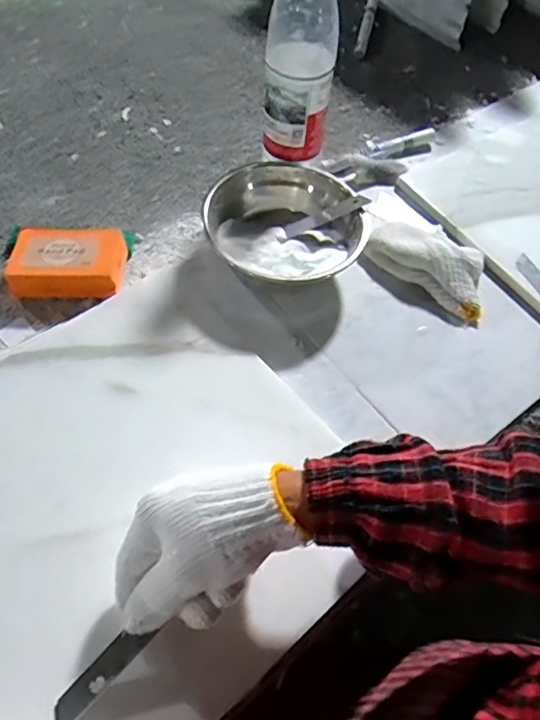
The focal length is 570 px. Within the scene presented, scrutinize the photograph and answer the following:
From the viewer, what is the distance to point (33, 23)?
757 millimetres

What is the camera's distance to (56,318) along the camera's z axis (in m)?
0.501

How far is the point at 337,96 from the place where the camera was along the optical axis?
2.370 ft

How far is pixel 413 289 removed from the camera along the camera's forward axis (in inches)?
21.12

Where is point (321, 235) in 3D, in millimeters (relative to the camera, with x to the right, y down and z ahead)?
(50, -120, 546)

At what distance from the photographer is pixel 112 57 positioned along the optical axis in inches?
28.88

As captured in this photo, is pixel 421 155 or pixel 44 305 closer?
pixel 44 305

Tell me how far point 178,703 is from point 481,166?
597 millimetres

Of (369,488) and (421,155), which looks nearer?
(369,488)

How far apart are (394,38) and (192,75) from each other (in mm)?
304

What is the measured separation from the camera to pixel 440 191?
23.98 inches

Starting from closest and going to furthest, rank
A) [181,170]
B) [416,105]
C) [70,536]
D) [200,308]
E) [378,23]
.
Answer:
[70,536], [200,308], [181,170], [416,105], [378,23]

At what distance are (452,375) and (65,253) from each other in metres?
0.354

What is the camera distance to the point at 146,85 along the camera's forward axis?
70.8 centimetres

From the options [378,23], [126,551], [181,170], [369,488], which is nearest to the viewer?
[369,488]

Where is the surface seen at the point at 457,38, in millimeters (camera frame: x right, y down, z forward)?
(267, -458, 811)

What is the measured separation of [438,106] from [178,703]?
711 mm

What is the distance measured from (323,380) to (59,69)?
0.539 meters

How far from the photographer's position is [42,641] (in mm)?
361

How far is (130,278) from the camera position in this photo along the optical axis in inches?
21.07

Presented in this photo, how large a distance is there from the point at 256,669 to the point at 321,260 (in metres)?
0.333

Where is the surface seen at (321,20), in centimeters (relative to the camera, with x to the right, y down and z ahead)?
(4.7, -31.2, 52.3)
